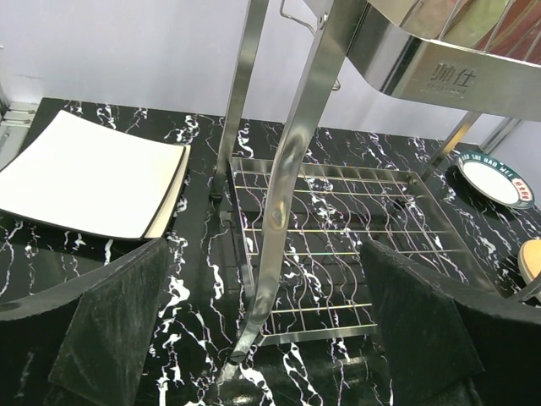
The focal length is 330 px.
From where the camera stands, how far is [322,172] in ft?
2.20

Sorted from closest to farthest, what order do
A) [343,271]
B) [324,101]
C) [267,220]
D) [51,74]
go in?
1. [324,101]
2. [267,220]
3. [343,271]
4. [51,74]

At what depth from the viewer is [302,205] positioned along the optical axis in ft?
1.96

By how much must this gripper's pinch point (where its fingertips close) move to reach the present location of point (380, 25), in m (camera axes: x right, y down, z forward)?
(0.056, -0.109, 0.014)

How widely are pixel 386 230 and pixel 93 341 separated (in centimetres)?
58.8

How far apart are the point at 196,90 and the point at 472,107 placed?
0.58 m

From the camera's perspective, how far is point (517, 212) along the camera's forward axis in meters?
0.77

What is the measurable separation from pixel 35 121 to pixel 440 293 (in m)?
0.69

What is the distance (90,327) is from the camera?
0.08 meters

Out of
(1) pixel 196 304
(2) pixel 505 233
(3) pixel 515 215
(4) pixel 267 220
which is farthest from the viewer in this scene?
(3) pixel 515 215

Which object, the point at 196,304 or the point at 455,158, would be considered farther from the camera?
the point at 455,158

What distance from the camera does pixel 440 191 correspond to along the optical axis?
74.7cm

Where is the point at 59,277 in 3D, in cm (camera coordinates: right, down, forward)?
(-26.0, 8.7, 40.0)

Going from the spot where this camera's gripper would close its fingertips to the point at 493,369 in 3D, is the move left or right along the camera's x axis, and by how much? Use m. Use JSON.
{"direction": "right", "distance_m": 0.046}

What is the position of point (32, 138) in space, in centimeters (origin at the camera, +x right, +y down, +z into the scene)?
(-39.6, -11.2, 53.9)

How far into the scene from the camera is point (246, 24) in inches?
13.82

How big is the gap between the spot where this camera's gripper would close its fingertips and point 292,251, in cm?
37.8

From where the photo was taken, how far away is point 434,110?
837mm

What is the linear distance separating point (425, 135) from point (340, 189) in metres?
0.41

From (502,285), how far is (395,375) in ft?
2.03

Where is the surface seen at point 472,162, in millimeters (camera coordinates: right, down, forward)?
(527, -114, 860)

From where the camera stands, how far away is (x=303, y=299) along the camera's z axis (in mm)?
470

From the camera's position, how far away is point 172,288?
1.411 ft

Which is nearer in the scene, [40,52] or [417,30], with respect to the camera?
[417,30]

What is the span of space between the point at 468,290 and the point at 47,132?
0.59 m

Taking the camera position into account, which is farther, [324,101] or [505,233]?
[505,233]

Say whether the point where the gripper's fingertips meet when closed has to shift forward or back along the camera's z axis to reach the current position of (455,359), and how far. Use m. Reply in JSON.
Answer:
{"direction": "back", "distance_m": 0.072}
